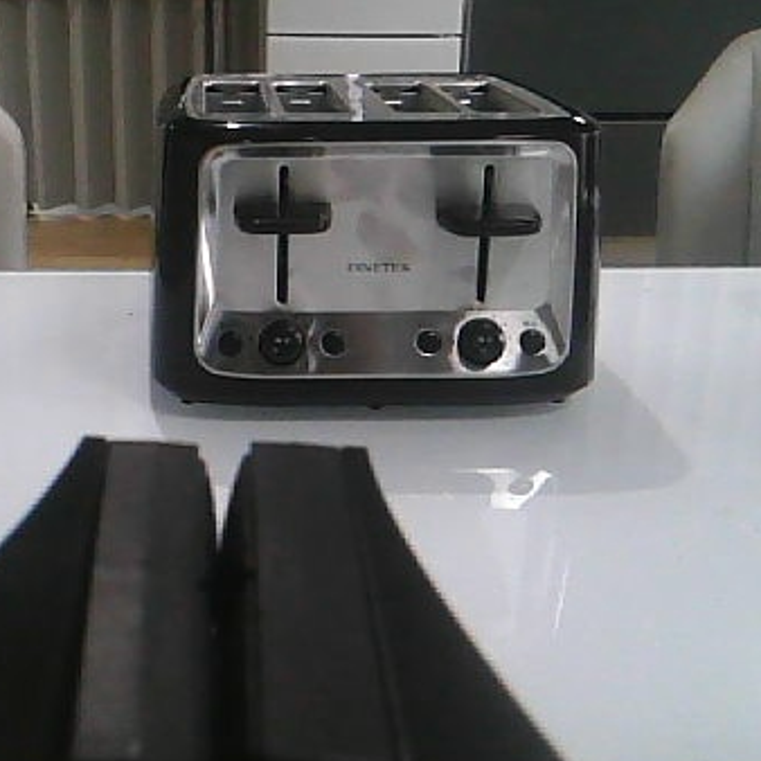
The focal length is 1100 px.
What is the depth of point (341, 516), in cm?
10.3
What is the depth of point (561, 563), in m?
0.502
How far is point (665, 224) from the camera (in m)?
1.753
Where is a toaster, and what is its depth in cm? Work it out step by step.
Position in the image: (381, 237)
Endpoints: (156, 239), (597, 239)
Size in the image = 597 − 156 = 441 px
Real size ≈ 25.2 cm
Depth = focal length × real size / size in the image = 1100 × 25.2 / 441 = 62.9 cm
